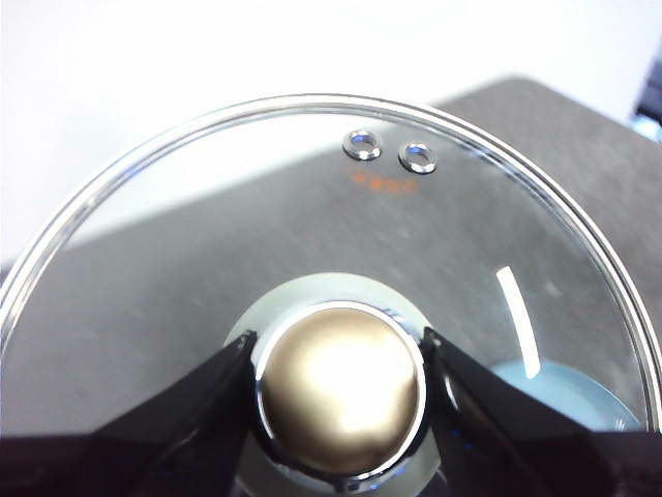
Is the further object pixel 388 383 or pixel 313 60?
pixel 313 60

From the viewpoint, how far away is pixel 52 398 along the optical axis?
1.892ft

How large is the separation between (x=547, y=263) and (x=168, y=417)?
2.326 ft

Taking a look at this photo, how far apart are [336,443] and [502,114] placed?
40.85 inches

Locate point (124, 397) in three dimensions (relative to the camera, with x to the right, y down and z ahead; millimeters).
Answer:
(-261, 180, 576)

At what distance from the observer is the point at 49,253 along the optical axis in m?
0.166

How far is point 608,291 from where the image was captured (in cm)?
19.1

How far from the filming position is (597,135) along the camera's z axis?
942mm

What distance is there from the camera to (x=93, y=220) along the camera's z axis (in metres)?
0.753

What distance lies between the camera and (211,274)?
717mm

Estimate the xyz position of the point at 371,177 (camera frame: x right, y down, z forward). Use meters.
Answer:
(0.062, -0.134, 0.878)

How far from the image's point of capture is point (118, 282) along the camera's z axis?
71.5cm

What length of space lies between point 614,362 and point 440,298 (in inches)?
8.81

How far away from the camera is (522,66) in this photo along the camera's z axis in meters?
1.032

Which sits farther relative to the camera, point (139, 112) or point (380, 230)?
point (380, 230)

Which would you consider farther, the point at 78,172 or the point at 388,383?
the point at 78,172

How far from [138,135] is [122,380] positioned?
35.5cm
